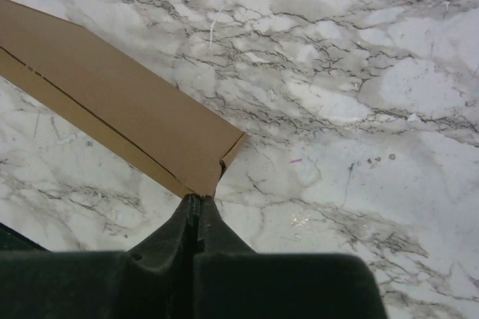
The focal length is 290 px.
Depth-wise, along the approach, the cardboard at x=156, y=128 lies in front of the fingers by 1.4 inches.
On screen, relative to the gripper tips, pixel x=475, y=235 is lower.
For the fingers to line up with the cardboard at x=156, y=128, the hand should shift 1.0 inches to the left.
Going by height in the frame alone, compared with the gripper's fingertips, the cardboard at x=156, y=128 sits higher.
